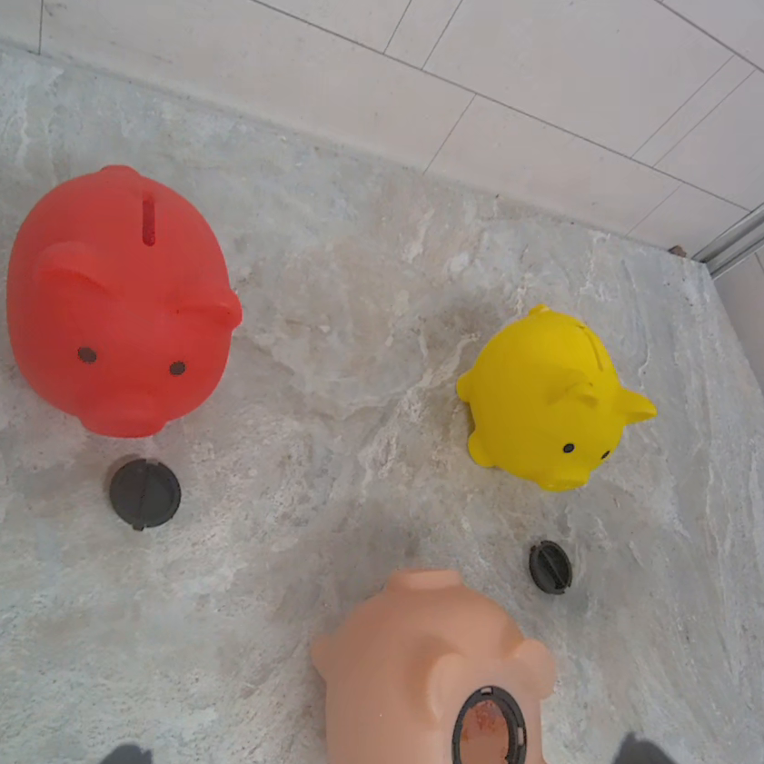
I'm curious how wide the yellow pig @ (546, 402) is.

0.115 m

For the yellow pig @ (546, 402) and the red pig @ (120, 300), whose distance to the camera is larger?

The yellow pig

